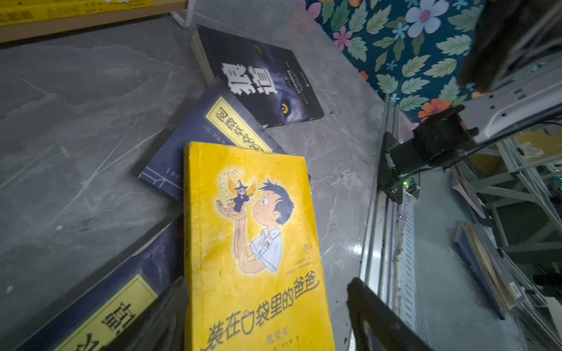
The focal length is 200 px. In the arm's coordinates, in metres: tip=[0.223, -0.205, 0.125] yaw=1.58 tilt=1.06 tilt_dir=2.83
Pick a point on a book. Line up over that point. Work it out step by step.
Book: at (254, 275)
Where the gripper would land: (222, 290)
Error right in the picture ≈ 0.030 m
Error up in the picture ≈ 0.011 m
Picture right, in the arm's axes = (cos(yaw), sin(yaw)) = (cos(1.58), sin(1.58)) = (-0.009, 1.000)
Picture up, in the arm's axes = (-sin(yaw), cos(yaw)) = (-1.000, -0.009)
Move = error right × picture right + error up × picture up = 0.030 × (-0.009, 1.000) + 0.011 × (-1.000, -0.009) = (-0.011, 0.030) m
Goal = tip + move = (0.223, -0.205) + (-0.011, 0.030) = (0.212, -0.175) m
Distance to move = √((-0.011)² + 0.030²) = 0.032 m
Lined up before the move (within 0.02 m)? 0.032 ≥ 0.02, so no
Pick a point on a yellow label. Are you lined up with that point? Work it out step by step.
Yellow label: at (221, 116)
Where the gripper would land: (222, 290)
Error right in the picture ≈ -0.021 m
Error up in the picture ≈ 0.165 m
Picture right, in the arm's axes = (cos(yaw), sin(yaw)) = (cos(1.58), sin(1.58)) = (-0.009, 1.000)
Picture up, in the arm's axes = (-sin(yaw), cos(yaw)) = (-1.000, -0.009)
Move = error right × picture right + error up × picture up = -0.021 × (-0.009, 1.000) + 0.165 × (-1.000, -0.009) = (-0.165, -0.022) m
Goal = tip + move = (0.223, -0.205) + (-0.165, -0.022) = (0.058, -0.227) m
Distance to move = √((-0.165)² + (-0.022)²) = 0.166 m
Lined up (within 0.02 m)? 0.166 ≥ 0.02, so no
